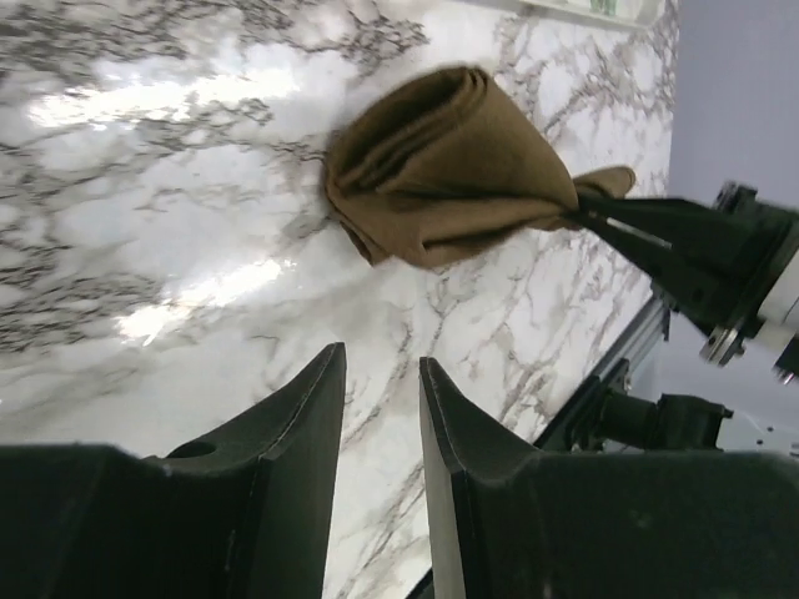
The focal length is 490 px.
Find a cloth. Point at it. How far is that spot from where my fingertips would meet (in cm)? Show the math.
Where the fingertips would meet: at (381, 367), depth ≈ 14.9 cm
Cloth: at (442, 169), depth ≈ 24.1 cm
Ahead = object depth - fingertip depth = 24.1 - 14.9 = 9.2 cm
Right of the fingertips ≈ 2.6 cm
Down from the fingertips ≈ -8.6 cm
Straight-line distance = sqrt(ahead^2 + right^2 + down^2) = sqrt(9.2^2 + 2.6^2 + (-8.6)^2) = 12.9 cm
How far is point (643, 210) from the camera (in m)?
0.271
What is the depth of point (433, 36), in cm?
28.6
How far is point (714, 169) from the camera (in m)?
0.703
